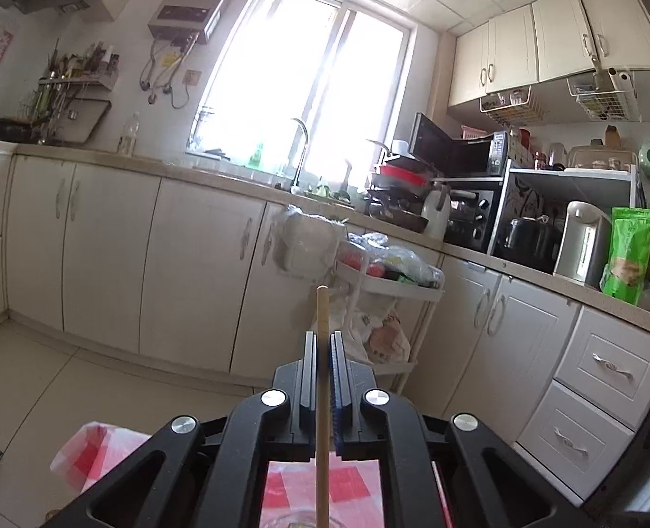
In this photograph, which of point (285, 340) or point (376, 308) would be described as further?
point (285, 340)

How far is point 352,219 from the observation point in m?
1.019

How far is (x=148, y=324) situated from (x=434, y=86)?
2.014m

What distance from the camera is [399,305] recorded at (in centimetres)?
110.7

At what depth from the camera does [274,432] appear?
0.068 meters

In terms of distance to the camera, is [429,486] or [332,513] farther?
[332,513]

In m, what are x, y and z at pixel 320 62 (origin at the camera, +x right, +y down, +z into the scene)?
(-0.018, -1.199, 1.424)

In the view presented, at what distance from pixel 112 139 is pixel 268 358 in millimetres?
1333

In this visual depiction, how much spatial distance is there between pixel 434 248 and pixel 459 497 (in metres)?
1.190

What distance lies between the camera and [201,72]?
1.179 metres

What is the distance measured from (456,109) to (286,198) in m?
1.325

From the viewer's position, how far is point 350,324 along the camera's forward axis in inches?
32.86

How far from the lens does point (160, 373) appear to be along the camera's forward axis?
0.956 m

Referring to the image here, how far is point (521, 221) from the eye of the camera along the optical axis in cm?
96.0

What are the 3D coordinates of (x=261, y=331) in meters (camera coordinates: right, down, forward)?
(-0.232, 0.244, 1.018)

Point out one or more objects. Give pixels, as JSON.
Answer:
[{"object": "wooden chopstick", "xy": [322, 385]}]

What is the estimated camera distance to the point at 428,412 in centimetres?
99.5

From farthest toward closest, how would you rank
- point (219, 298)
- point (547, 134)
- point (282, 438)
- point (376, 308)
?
point (547, 134) → point (219, 298) → point (376, 308) → point (282, 438)
